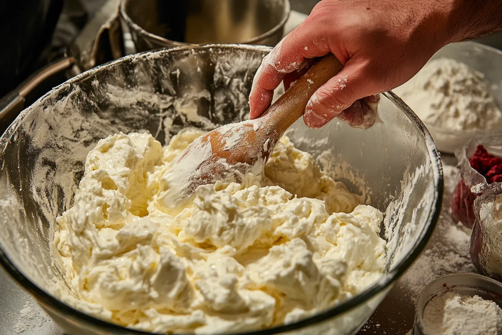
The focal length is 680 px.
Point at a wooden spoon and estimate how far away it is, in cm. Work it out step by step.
Position in the image: (241, 142)
Edge pixels: (160, 204), (342, 65)
Span in pixels = √((342 − 160)² + (204 − 65)²) = 229 px
True span ≈ 20.0 cm
Distance = focal length × true span / span in pixels = 680 × 20.0 / 229 = 59.4 cm
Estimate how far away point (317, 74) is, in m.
0.59
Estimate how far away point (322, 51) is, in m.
0.58
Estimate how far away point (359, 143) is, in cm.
65.2
